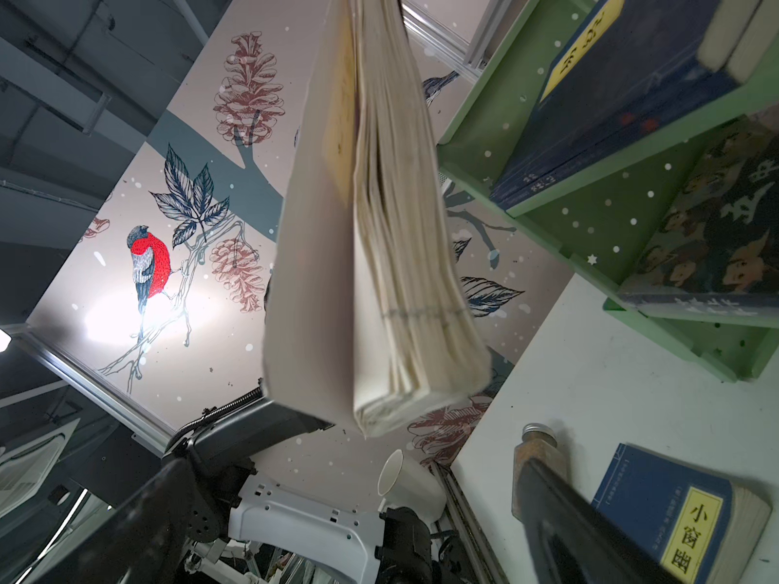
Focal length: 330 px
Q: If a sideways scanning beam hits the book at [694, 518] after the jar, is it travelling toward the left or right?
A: right
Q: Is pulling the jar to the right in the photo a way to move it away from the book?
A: no
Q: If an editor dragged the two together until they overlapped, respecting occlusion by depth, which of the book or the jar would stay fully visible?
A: the book
